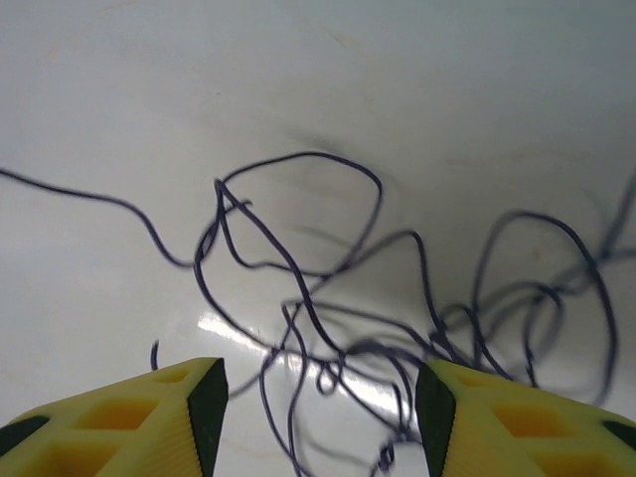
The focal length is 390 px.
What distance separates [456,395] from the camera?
7.2cm

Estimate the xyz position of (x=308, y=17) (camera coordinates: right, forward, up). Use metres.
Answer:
(-0.003, 0.150, 0.085)

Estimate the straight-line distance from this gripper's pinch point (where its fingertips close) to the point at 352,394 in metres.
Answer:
0.066

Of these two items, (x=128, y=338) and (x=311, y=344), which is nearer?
(x=311, y=344)

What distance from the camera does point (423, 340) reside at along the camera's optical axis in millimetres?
144

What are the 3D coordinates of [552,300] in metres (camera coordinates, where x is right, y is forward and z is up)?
(0.080, 0.131, -0.021)

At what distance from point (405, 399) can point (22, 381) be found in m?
0.199

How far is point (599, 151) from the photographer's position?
125 mm

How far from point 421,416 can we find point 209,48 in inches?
6.20

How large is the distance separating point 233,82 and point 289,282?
8.5 centimetres

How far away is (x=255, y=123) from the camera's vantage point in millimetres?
159

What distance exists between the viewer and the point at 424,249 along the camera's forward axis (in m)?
0.142

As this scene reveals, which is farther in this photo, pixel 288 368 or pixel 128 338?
pixel 128 338

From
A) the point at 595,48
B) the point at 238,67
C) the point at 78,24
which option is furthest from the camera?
the point at 78,24

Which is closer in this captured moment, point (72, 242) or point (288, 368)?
point (288, 368)

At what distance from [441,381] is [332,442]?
0.097m

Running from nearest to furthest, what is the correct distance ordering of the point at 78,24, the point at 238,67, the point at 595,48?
1. the point at 595,48
2. the point at 238,67
3. the point at 78,24

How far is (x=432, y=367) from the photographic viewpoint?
8.4 cm

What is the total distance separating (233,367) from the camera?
168mm

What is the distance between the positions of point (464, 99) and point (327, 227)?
2.63 inches

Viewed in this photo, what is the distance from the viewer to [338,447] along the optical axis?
15.6 centimetres

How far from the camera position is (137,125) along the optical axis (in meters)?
0.175

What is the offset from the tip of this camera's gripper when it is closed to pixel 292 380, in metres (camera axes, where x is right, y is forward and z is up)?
(-0.011, 0.066, -0.024)

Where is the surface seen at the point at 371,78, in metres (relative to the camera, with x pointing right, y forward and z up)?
(0.020, 0.144, 0.060)

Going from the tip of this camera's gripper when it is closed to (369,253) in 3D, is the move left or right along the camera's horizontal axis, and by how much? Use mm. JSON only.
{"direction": "right", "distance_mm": 19}

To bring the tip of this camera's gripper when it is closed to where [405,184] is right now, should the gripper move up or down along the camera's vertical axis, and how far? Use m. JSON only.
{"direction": "up", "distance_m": 0.053}

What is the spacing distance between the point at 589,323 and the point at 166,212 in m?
0.168
